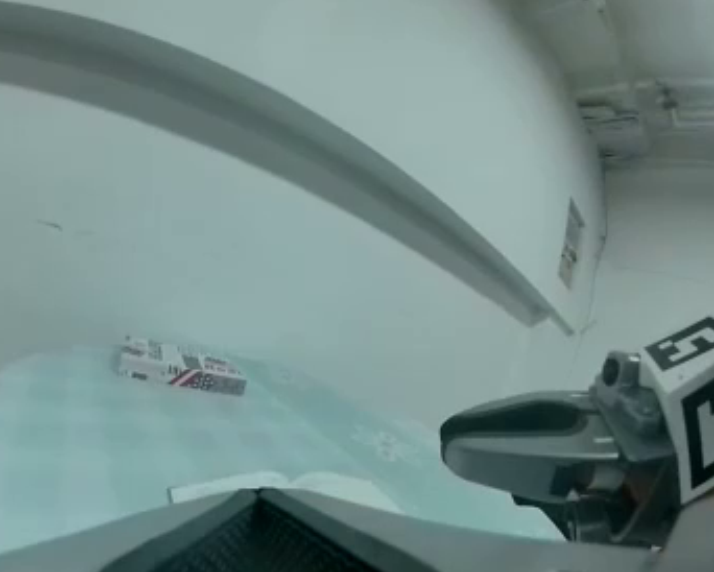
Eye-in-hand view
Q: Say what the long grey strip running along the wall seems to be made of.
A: It seems to be made of smooth plastic or painted metal.
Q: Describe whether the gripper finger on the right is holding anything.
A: Not holding anything
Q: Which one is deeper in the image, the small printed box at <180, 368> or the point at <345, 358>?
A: the point at <345, 358>
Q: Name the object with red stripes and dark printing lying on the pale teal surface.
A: A small printed box
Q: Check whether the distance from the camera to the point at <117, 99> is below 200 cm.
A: yes
